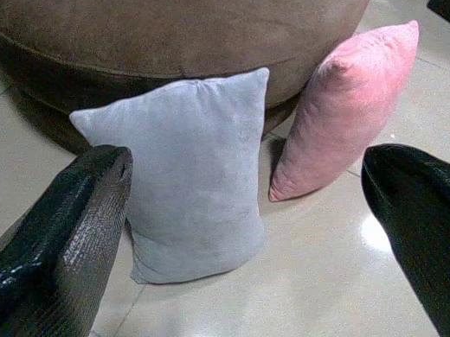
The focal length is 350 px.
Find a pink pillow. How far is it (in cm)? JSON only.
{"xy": [349, 98], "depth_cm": 58.9}
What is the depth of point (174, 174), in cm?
49.4
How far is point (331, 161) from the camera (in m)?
0.71
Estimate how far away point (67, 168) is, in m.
0.08
